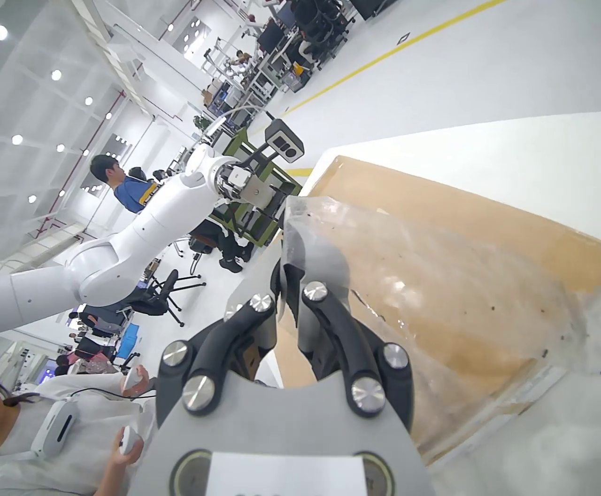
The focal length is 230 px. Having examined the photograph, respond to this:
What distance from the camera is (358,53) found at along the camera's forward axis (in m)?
2.788

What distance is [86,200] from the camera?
508.1cm

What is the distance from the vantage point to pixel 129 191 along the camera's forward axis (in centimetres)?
157.1

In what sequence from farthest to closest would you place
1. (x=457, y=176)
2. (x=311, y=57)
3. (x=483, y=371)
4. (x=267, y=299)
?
(x=311, y=57)
(x=457, y=176)
(x=483, y=371)
(x=267, y=299)

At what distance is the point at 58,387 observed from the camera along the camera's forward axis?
666 millimetres

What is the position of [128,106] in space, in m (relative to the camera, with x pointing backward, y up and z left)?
(-5.028, 3.087, 3.802)

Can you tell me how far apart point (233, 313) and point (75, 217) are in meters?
7.155

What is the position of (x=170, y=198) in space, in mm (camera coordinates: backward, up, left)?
(-402, 70, 218)

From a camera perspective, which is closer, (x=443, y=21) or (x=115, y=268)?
(x=115, y=268)

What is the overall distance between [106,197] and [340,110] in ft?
18.480

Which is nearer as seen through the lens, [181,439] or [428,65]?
[181,439]

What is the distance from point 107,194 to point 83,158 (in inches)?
38.59

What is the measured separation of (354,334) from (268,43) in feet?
15.918

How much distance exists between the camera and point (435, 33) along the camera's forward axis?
5.796ft

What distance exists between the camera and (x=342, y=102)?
7.979ft

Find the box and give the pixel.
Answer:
(469, 211)

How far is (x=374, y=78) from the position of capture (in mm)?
2174

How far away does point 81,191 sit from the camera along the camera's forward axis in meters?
5.024
